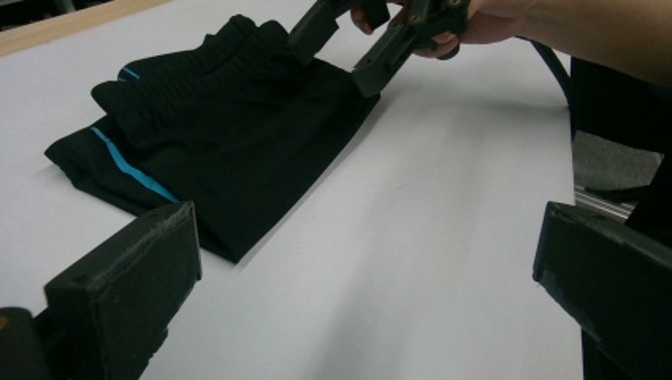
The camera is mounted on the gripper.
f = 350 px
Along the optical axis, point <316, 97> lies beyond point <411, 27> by 9.8 cm.
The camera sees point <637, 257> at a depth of 6.1 cm.
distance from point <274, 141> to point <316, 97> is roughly 6.4 cm
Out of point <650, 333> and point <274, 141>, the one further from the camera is point <274, 141>.
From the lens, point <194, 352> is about 16.7 cm away.
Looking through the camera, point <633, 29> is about 29.1 cm away.
